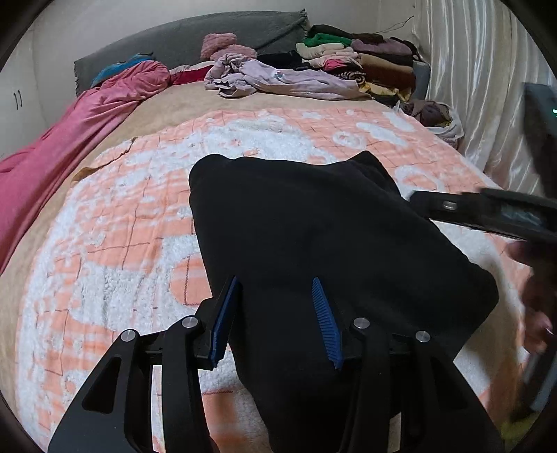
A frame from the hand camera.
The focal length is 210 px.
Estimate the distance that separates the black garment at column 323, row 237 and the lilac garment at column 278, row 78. Looks like 793 mm.
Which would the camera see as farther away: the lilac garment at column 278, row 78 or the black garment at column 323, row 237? The lilac garment.
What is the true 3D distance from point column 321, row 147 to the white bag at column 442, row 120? That's roughly 1366 mm.
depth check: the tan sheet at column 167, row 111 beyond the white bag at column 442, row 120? No
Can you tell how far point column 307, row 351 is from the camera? 98 mm from the camera.
